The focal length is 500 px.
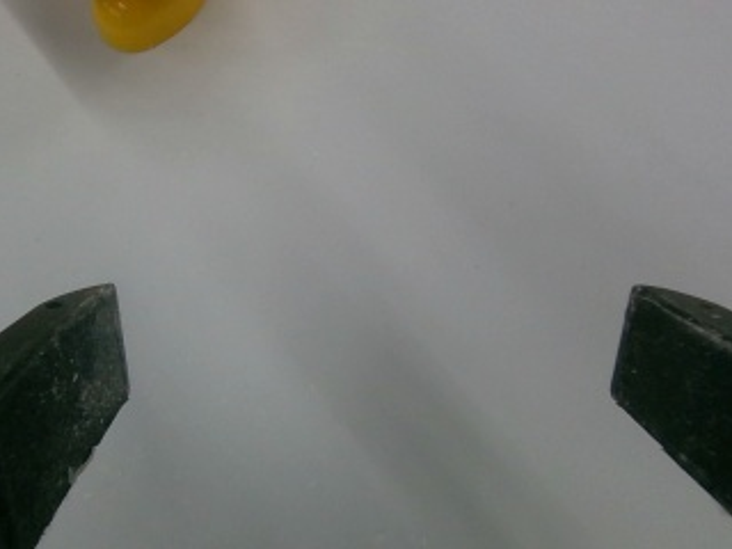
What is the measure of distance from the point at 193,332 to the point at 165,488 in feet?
0.149

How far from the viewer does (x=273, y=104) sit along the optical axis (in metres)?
0.180

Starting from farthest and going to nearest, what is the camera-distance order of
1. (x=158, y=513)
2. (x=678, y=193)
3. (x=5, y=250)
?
1. (x=678, y=193)
2. (x=5, y=250)
3. (x=158, y=513)

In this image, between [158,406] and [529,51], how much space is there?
18.5cm

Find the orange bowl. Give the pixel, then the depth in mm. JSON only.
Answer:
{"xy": [145, 21], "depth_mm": 170}

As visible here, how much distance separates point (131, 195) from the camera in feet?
0.541

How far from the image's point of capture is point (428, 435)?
0.148 m

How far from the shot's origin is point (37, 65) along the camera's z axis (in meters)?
0.178

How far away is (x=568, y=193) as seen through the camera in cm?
17.8

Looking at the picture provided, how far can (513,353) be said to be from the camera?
15.8cm

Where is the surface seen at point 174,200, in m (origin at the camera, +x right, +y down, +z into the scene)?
(-0.066, -0.026, 0.166)

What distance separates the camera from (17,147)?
167mm

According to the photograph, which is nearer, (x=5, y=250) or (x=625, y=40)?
(x=5, y=250)

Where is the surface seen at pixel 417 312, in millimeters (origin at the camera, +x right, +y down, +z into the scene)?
(16, 12, 160)

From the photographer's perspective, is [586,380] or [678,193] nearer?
[586,380]

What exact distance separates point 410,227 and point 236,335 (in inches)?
2.65

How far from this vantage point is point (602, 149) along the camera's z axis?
18.5 centimetres

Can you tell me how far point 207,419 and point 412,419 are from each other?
0.201ft
